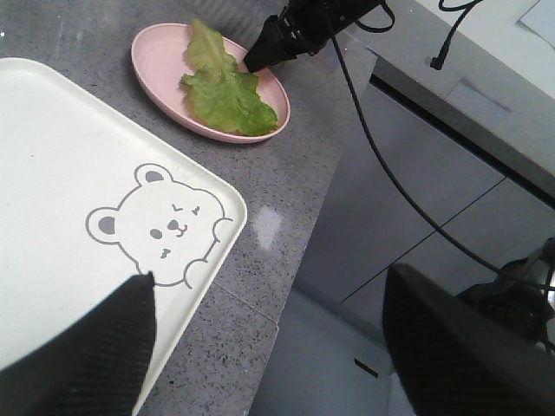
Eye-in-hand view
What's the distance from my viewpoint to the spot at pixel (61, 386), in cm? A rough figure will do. I'd estimate 7 cm.
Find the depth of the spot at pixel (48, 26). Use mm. 465 mm.
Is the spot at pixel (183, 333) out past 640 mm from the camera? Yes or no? No
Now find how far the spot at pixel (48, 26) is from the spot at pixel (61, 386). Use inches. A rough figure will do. They're about 19 in apart.
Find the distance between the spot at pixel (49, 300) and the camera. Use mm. About 289 mm.
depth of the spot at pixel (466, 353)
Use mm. It's about 75 mm away.
